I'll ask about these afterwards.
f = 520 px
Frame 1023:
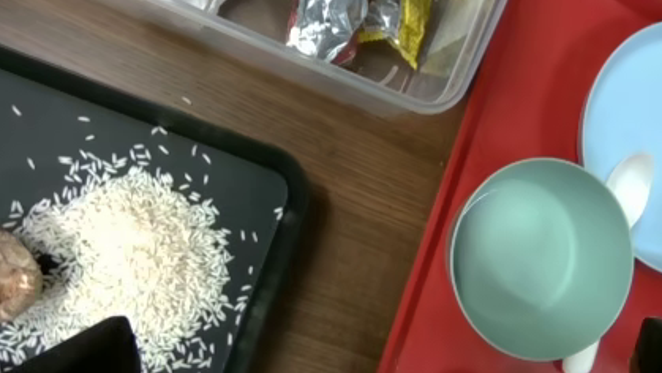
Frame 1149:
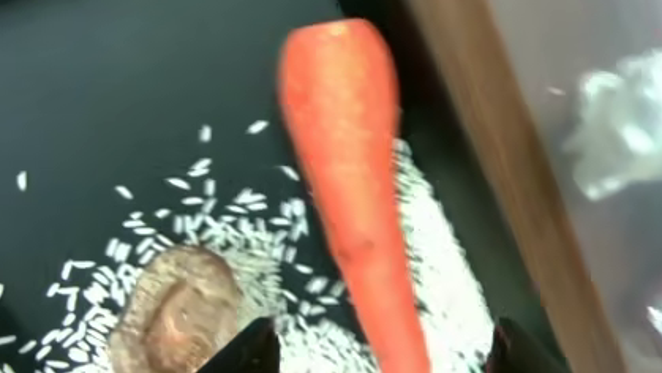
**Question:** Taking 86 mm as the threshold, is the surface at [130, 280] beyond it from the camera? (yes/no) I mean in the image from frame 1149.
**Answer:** yes

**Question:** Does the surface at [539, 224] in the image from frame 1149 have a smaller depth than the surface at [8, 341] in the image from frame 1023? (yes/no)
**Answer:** yes

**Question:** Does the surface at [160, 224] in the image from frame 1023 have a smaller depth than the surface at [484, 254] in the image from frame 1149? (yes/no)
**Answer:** no

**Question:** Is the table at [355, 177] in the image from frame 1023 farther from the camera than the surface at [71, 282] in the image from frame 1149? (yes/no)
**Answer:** yes

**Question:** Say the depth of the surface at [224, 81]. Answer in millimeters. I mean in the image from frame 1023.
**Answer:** 324 mm

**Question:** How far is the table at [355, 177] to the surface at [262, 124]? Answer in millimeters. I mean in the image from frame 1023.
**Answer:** 68 mm

